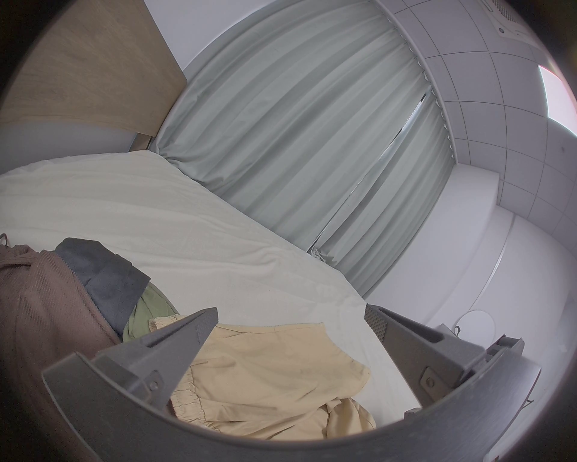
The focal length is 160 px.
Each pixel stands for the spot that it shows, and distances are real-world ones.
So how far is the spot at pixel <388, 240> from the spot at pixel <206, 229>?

The direct distance between the spot at pixel <388, 240> and the spot at pixel <206, 229> works out to 6.2 feet.

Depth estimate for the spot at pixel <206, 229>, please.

Relative to the camera, the spot at pixel <206, 229> sits at a depth of 1.7 feet.

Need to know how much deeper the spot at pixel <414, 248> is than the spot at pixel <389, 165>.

Measured from the camera, the spot at pixel <414, 248> sits behind the spot at pixel <389, 165> by 1.7 feet.

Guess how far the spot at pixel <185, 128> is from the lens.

In camera coordinates, the spot at pixel <185, 128> has a depth of 2.4 feet.

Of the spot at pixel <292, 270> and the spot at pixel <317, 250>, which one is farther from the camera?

Of the two, the spot at pixel <317, 250> and the spot at pixel <292, 270>, the farther is the spot at pixel <317, 250>.

